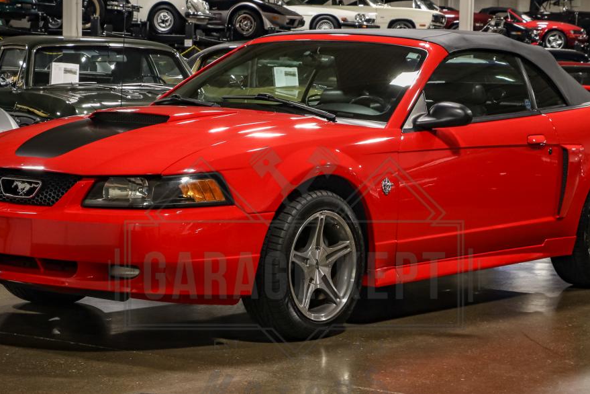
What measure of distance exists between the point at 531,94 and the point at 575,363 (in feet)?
5.98

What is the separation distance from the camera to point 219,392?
3994 mm

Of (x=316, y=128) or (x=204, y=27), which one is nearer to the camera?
(x=316, y=128)

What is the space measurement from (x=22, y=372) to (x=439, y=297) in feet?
8.32

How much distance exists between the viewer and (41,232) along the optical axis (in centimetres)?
442

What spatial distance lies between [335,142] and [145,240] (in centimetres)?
103

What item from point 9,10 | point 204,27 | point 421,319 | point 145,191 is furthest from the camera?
point 204,27

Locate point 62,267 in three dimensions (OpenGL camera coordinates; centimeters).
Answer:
(-97, -29, -451)

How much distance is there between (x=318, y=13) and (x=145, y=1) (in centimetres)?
572

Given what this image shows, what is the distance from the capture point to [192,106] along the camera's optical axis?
5.43m

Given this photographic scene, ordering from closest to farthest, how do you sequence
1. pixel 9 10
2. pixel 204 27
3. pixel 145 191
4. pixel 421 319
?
pixel 145 191, pixel 421 319, pixel 9 10, pixel 204 27

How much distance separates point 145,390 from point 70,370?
42 centimetres

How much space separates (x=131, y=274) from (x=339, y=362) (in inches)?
36.4

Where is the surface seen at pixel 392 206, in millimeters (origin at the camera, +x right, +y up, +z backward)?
(452, -45, -5016)

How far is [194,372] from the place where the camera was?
4283 millimetres

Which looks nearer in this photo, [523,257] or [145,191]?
[145,191]

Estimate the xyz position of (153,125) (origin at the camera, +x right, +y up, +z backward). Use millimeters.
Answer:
(-637, 322, -4890)

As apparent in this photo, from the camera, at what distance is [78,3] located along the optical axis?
12946mm

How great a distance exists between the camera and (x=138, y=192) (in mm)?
4402

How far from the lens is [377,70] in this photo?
5.36 m

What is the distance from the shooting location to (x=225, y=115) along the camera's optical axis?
197 inches

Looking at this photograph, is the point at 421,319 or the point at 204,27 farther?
the point at 204,27

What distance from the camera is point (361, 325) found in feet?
17.1
